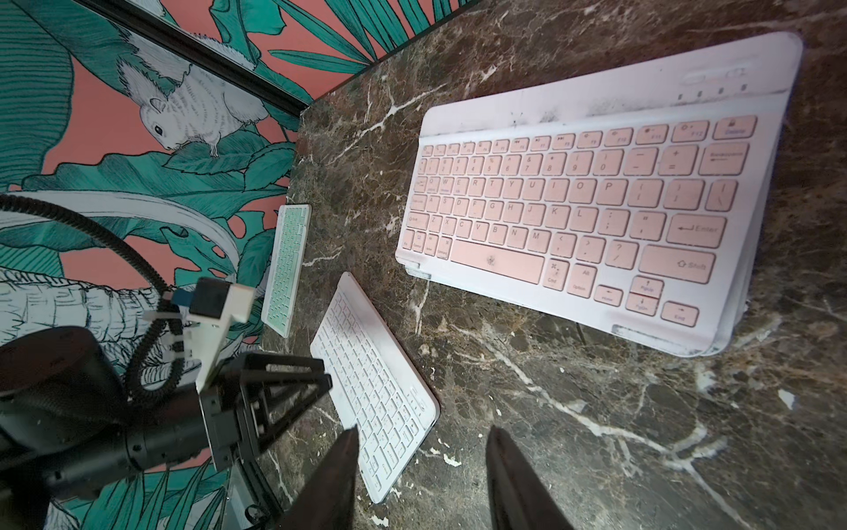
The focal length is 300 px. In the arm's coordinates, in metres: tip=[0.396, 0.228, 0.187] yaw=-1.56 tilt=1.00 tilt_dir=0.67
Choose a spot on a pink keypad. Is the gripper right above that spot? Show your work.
Pink keypad: pixel (581, 207)
Spot straight below the gripper: (584, 397)
Error right in the image: about 0.027 m
Error up in the image: about 0.110 m
Image right, in the arm's axes = (cos(yaw), sin(yaw)) = (cos(-1.56), sin(-1.56)) = (0.011, -1.000)
Image up, in the arm's axes = (-sin(yaw), cos(yaw)) = (1.000, 0.011)
Move = error right * image right + error up * image up = 0.027 * (0.011, -1.000) + 0.110 * (1.000, 0.011) = (0.110, -0.026) m
Goal = tip + move = (0.396, 0.228) + (0.110, -0.026) = (0.506, 0.202) m
Distance to move = sqrt(0.110^2 + (-0.026)^2) = 0.113 m
Lined up (within 0.02 m)? 0.113 >= 0.02, so no
